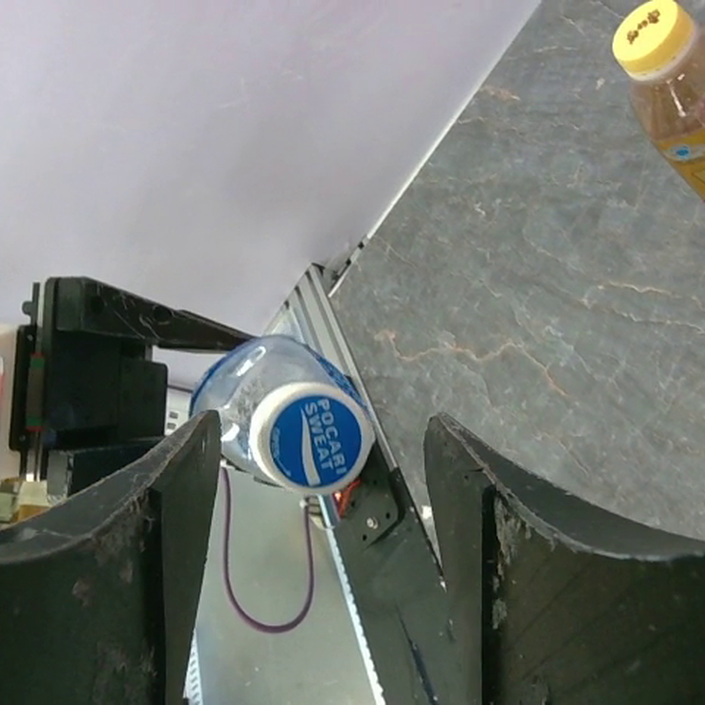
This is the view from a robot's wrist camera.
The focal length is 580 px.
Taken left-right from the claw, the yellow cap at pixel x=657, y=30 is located 5.9 inches right.
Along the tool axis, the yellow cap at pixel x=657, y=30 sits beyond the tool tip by 7.5 inches.
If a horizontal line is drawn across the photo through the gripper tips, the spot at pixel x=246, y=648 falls below it.
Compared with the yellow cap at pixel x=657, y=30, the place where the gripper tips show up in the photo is lower.
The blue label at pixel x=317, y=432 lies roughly 0.3 inches from the fingertips.
